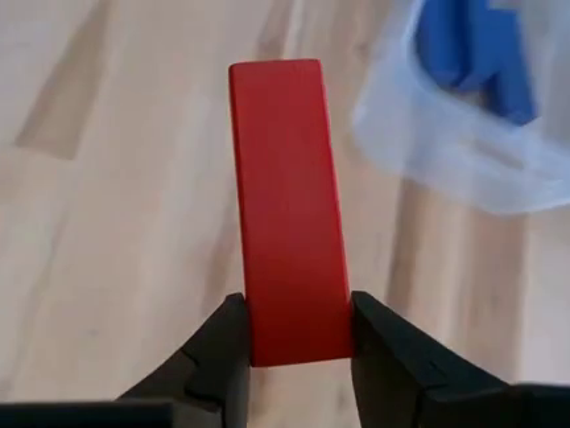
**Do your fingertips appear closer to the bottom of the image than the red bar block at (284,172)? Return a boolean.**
true

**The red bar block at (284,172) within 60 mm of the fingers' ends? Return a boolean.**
true

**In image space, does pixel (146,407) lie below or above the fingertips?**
below

